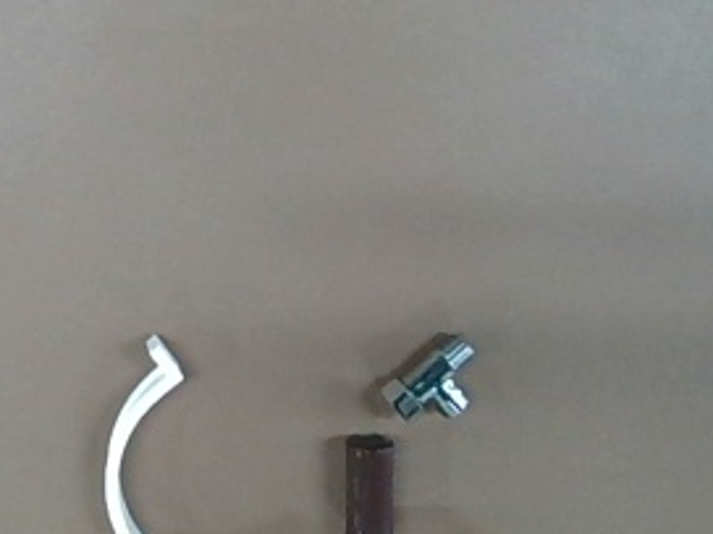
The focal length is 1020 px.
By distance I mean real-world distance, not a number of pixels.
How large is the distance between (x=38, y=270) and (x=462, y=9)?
0.297 m

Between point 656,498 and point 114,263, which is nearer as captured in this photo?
point 114,263

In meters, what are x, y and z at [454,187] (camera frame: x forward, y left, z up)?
(0.628, -0.058, 0.049)

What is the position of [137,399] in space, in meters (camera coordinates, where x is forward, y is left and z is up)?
(0.596, 0.130, -0.078)

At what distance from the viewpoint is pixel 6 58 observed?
0.565 meters

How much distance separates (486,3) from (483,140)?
0.266ft

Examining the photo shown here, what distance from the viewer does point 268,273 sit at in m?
0.615

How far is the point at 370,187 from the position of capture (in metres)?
0.618

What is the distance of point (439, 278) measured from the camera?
0.635 m

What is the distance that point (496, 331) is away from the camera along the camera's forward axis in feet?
2.124

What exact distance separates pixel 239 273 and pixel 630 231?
24.2 cm

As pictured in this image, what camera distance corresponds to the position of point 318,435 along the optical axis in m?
0.636

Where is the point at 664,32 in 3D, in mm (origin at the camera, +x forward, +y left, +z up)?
(637, -184, 143)

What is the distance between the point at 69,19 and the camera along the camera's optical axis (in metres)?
0.568

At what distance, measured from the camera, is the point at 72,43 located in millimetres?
571

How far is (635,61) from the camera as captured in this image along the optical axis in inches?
25.08

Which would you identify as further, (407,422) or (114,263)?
(407,422)

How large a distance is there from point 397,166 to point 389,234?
41 mm

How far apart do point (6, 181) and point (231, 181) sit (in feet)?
0.438

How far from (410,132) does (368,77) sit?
42 mm
